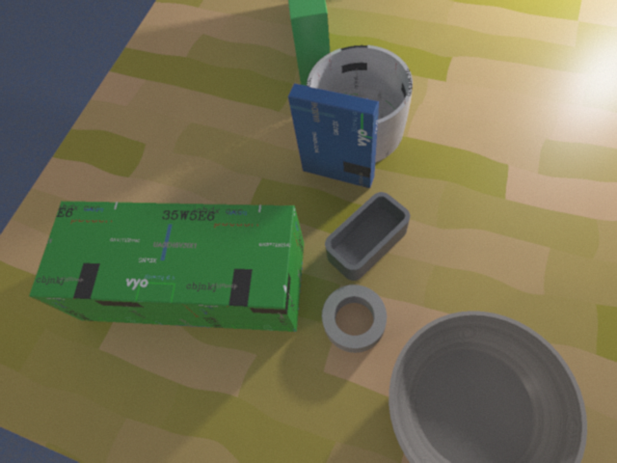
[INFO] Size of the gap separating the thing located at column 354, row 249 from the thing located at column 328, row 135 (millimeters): 20
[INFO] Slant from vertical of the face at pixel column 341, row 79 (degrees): 2
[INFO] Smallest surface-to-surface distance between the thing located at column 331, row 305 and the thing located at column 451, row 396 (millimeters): 24
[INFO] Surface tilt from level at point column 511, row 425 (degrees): 0
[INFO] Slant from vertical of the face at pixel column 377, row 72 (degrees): 2
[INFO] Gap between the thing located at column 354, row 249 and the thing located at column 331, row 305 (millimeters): 10
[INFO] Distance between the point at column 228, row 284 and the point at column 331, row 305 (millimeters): 89
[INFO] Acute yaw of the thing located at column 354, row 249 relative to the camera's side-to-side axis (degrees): 43
